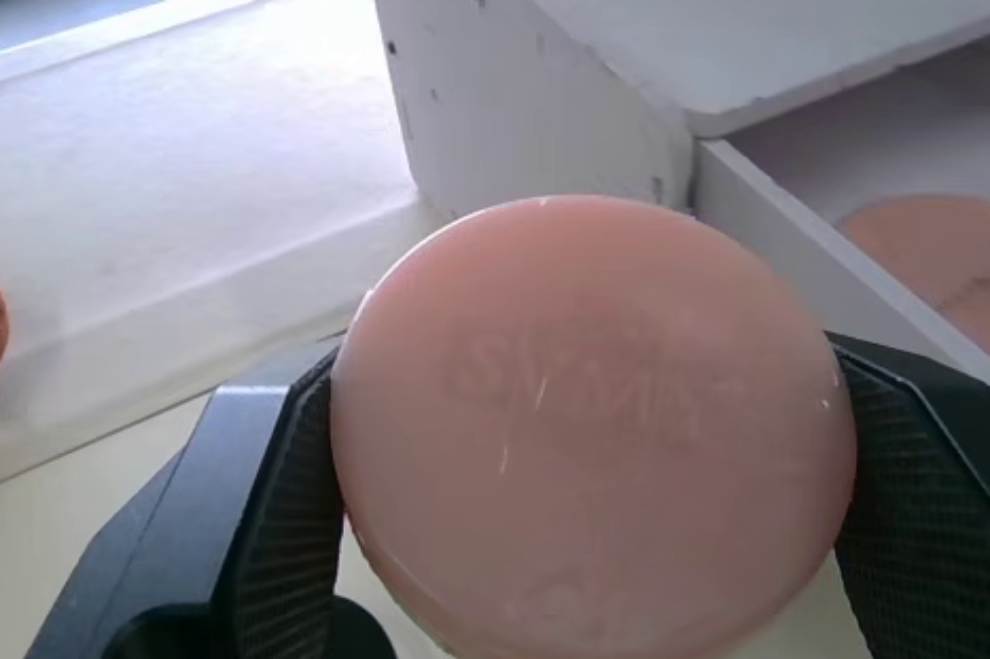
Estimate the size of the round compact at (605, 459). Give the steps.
Actual span ≈ 5.3 cm
Endpoints: (435, 236), (740, 637)
Span in pixels = √((740 - 435)² + (637 - 236)²) = 504 px
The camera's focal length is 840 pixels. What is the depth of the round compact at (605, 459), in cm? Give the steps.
Distance from the camera = focal length × actual span / span in pixels = 840 × 5.3 / 504 = 8.8 cm
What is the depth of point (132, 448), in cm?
27.8
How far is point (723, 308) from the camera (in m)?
0.092
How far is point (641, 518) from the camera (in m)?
0.082
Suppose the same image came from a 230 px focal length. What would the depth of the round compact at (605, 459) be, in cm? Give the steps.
Distance from the camera = focal length × actual span / span in pixels = 230 × 5.3 / 504 = 2.4 cm
